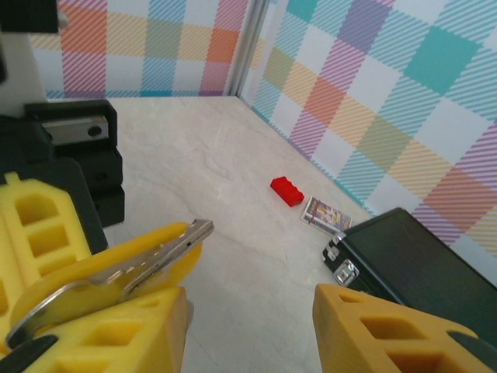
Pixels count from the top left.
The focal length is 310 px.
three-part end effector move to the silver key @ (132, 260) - Left by 3.1 cm, then up by 2.0 cm, then back by 0.5 cm.
